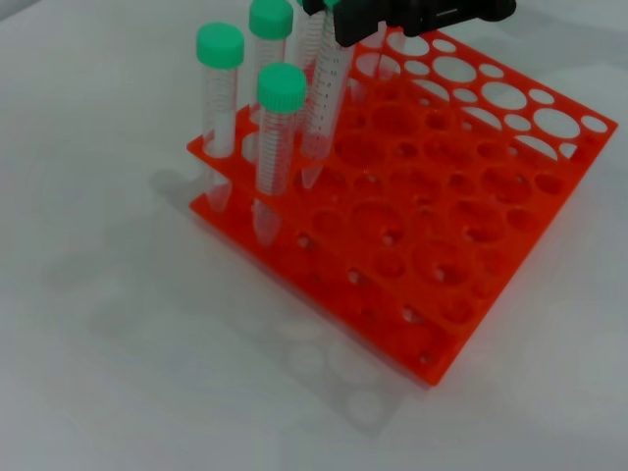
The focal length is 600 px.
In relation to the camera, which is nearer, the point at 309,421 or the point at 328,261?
the point at 309,421

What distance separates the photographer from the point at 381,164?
308 millimetres

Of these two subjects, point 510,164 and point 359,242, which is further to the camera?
point 510,164

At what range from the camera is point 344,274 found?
0.309 meters

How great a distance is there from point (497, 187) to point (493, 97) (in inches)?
5.29

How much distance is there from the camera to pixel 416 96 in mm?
358

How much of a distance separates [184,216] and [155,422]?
0.379 ft

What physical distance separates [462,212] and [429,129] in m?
0.060

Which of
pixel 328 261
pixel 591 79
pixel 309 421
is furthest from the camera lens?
pixel 591 79

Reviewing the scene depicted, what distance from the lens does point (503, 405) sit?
28.5cm

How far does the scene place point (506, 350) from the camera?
305 millimetres

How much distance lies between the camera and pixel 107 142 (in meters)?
0.354

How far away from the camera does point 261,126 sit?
24.5cm

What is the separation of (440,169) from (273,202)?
9.6cm

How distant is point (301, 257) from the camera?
0.312 m

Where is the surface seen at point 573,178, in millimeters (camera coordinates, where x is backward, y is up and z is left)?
(-327, 33, -144)

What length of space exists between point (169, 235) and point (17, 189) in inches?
3.35

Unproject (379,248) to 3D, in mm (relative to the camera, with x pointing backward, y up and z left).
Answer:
(-267, -5, -32)

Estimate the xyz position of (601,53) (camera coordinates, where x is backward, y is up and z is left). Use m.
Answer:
(-0.498, 0.153, -0.242)

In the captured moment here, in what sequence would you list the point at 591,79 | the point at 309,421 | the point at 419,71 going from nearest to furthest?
1. the point at 309,421
2. the point at 419,71
3. the point at 591,79

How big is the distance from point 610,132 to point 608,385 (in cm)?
15.1

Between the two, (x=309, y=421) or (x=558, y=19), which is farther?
(x=558, y=19)

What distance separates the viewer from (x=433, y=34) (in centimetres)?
40.1
